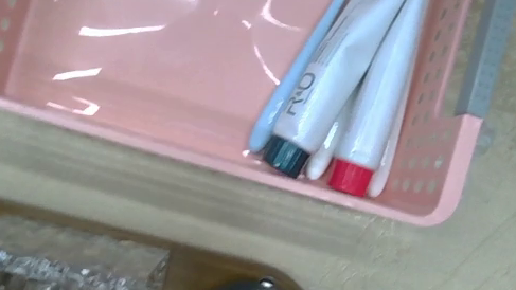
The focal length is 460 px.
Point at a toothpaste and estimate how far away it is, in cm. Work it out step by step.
Pixel: (348, 48)
Opposite edges: (326, 37), (369, 63)
Apparent span = √((369 − 326)² + (63 − 37)²) = 50 px
Real span ≈ 3.2 cm
Distance from the camera = focal length × real span ÷ apparent span = 460 × 3.2 ÷ 50 = 29.4 cm
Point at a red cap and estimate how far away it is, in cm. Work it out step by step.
Pixel: (351, 177)
Opposite edges: (333, 173), (367, 184)
Apparent span = √((367 − 333)² + (184 − 173)²) = 36 px
Real span ≈ 2.3 cm
Distance from the camera = focal length × real span ÷ apparent span = 460 × 2.3 ÷ 36 = 29.4 cm
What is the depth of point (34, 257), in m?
0.209
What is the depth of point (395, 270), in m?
0.327
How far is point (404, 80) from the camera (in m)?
0.292
